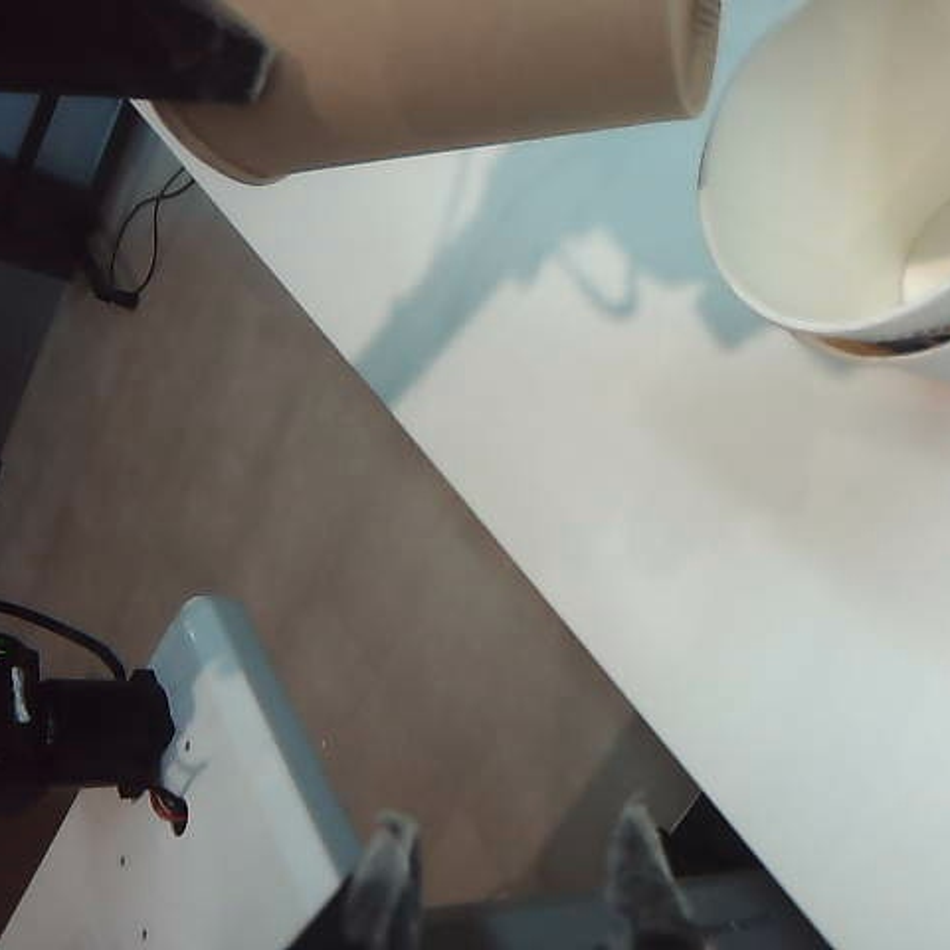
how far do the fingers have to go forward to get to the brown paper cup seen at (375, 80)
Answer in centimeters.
10.3 cm from the fingertips.
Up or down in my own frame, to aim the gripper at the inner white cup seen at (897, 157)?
Move the gripper up.
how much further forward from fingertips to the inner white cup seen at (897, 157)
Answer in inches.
6.0 in along the approach axis.
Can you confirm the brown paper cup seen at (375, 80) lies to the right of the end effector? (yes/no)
No
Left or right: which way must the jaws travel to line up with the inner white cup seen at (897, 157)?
right
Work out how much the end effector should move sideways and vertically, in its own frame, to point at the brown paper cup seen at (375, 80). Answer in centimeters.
Shift 3.2 cm left and 5.8 cm up.
